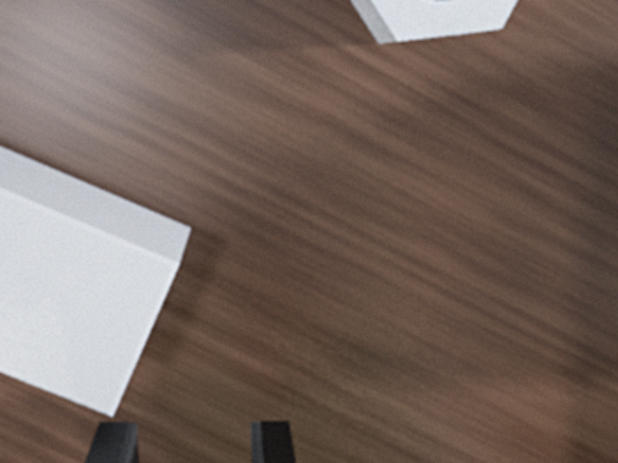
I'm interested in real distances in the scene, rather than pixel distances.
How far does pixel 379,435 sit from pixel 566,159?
Best guess: 7.7 centimetres.
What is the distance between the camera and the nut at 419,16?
Around 12.2 centimetres.
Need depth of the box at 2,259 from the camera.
11.3 centimetres from the camera.
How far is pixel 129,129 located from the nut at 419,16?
It's about 6.3 centimetres.
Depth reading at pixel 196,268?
Depth: 14.7 centimetres.
